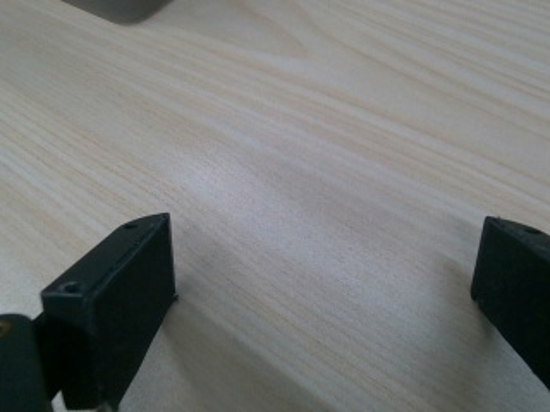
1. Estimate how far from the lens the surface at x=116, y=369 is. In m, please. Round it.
approx. 0.06 metres
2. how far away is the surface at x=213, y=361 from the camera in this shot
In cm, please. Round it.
approx. 9 centimetres
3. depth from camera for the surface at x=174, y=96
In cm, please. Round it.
approx. 14 centimetres
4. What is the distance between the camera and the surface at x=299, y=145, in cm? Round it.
approx. 13 centimetres
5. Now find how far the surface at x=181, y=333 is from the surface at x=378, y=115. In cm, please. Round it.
approx. 10 centimetres
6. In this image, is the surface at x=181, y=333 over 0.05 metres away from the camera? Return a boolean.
true
